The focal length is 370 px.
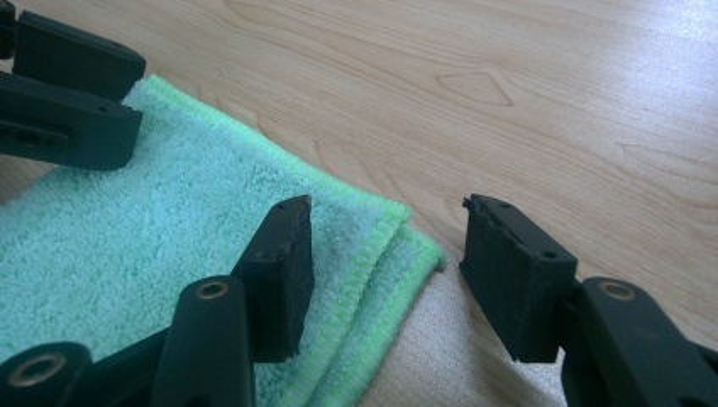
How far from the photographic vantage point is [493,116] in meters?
0.136

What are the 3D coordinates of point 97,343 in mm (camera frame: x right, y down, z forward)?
(-64, 34, 89)

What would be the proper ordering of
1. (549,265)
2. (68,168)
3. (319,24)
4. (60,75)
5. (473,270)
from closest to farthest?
(549,265)
(473,270)
(68,168)
(60,75)
(319,24)

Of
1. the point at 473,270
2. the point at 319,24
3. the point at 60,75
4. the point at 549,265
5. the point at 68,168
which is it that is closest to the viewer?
the point at 549,265

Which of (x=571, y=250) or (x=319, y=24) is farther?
(x=319, y=24)

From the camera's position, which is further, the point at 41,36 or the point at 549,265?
the point at 41,36

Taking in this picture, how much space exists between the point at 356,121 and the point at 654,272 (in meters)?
0.105

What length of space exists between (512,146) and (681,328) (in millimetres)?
69

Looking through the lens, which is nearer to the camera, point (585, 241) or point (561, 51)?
point (585, 241)

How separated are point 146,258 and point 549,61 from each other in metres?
0.159

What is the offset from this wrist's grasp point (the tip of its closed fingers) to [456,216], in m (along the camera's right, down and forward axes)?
(0.022, -0.002, 0.005)

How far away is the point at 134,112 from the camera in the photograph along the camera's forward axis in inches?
4.17

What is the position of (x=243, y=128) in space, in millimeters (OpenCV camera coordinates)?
(-39, -25, 123)

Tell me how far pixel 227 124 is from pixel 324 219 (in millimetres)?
53

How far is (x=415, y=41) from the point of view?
0.161 meters

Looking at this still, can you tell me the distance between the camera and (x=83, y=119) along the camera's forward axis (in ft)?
0.370

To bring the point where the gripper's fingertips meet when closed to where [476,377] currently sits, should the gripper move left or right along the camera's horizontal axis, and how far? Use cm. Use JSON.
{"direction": "right", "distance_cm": 2.2}

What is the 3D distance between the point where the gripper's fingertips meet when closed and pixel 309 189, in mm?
26

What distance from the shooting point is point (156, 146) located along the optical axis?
0.122 metres

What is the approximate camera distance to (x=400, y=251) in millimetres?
94

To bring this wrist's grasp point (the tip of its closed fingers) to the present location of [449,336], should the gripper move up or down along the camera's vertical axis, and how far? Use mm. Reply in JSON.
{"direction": "down", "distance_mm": 30}

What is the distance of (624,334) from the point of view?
5.3 cm

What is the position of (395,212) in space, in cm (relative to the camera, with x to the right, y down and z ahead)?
(1.0, 0.3, 9.6)

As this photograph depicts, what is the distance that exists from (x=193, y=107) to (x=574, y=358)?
0.132 metres

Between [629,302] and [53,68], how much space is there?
0.191m

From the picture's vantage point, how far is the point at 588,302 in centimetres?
6.1

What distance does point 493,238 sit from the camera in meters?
0.078
